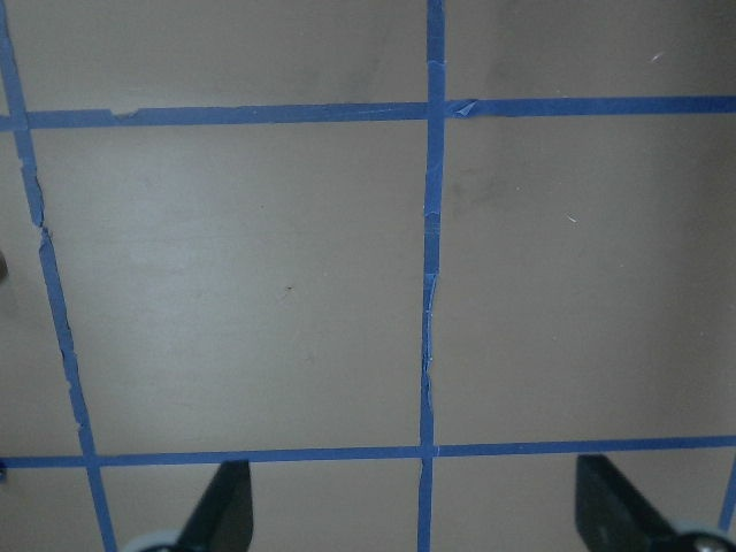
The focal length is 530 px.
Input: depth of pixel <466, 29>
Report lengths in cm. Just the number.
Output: 29.9
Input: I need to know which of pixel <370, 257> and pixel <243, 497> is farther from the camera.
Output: pixel <370, 257>
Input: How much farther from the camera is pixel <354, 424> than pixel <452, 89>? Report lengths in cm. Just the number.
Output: 7.2
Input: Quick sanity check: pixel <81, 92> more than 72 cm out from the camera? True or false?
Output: false
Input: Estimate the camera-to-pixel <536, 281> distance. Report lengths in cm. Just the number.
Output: 34.9
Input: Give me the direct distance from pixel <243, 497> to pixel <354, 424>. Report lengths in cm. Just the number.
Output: 25.1
